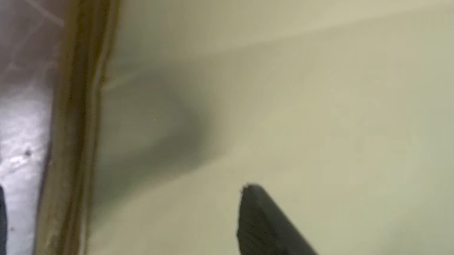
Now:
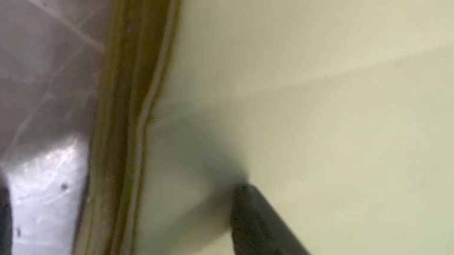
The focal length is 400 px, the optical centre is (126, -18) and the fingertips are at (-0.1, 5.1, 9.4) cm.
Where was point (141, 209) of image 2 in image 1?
[96, 164]
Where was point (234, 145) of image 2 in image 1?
[179, 103]
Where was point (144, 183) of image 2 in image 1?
[99, 140]
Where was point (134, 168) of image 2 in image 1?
[90, 129]
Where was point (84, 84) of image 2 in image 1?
[45, 55]
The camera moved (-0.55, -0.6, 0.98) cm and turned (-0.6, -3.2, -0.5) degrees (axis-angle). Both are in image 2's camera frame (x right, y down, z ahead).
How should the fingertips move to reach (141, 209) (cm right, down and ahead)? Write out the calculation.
In image 1: (96, 164)
Lens distortion: small
Without the rotation = (96, 164) rotated by (0.6, 3.2, 0.5) degrees = (117, 158)
Disparity in y = 158 − 209 = -51 px
Pixels from centre = 158 − (-18) = 176 px
Depth = (focal length × move down − pixels from centre × move ahead) ÷ disparity = (400 × (-0.6) − 176 × 0.98) ÷ (-51) = (-240 − 172.48) ÷ (-51) = -412.48 ÷ (-51) = 8.1 cm
Right of the camera ≈ 0.3 cm
Down from the camera ≈ 4.3 cm
Offset = (right, down, depth) − fingertips = (0.3, 4.3, 8.1) − (-0.1, 5.1, 9.4) = (0.4, -0.8, -1.3) cm
Between the fingers? maybe
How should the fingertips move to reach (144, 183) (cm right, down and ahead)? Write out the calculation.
In image 1: (99, 140)
Lens distortion: small
Without the rotation = (99, 140) rotated by (0.6, 3.2, 0.5) degrees = (120, 135)
Disparity in y = 135 − 183 = -48 px
Pixels from centre = 135 − (-18) = 153 px
Depth = (focal length × move down − pixels from centre × move ahead) ÷ disparity = (400 × (-0.6) − 153 × 0.98) ÷ (-48) = (-240 − 149.94) ÷ (-48) = -389.94 ÷ (-48) = 8.1 cm
Right of the camera ≈ 0.4 cm
Down from the camera ≈ 3.8 cm
Offset = (right, down, depth) − fingertips = (0.4, 3.8, 8.1) − (-0.1, 5.1, 9.4) = (0.5, -1.3, -1.3) cm
Between the fingers? maybe
